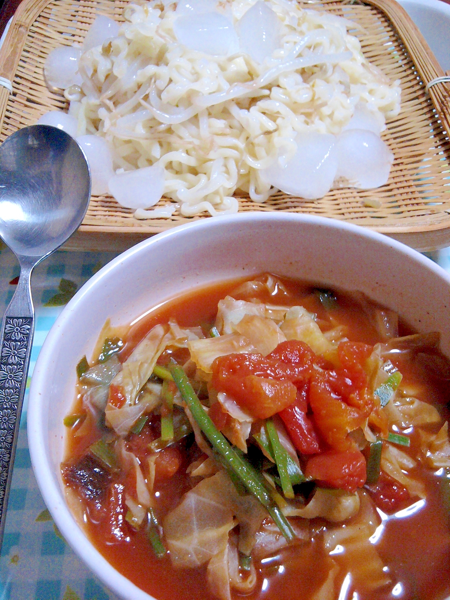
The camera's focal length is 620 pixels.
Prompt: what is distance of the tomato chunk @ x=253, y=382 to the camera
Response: I'd say 22.2 cm.

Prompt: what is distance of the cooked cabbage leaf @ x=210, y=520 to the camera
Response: I'd say 23.0 cm.

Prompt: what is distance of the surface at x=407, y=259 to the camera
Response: I'd say 26.8 cm.

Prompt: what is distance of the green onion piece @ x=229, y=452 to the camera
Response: I'd say 22.4 cm.

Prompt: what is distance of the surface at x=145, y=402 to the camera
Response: I'd say 25.8 cm.

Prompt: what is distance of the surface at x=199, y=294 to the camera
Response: I'd say 31.1 cm.

